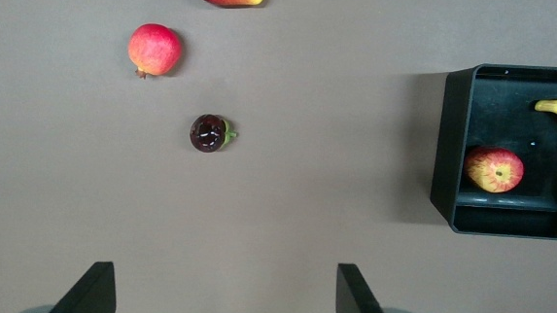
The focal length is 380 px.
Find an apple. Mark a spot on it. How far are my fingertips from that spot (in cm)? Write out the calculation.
Where the fingertips would meet: at (225, 283), depth ~ 16.4 cm
Apple: at (494, 169), depth ~ 56.2 cm
Ahead = object depth - fingertip depth = 56.2 - 16.4 = 39.8 cm
Right of the fingertips ~ 37.9 cm
Down from the fingertips ~ -2.0 cm
Straight-line distance = sqrt(ahead**2 + right**2 + down**2) = sqrt(39.8**2 + 37.9**2 + (-2.0)**2) = 55.0 cm
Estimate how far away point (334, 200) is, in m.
0.65
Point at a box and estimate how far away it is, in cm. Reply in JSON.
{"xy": [448, 147], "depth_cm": 57.4}
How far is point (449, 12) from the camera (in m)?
0.58
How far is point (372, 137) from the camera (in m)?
0.63
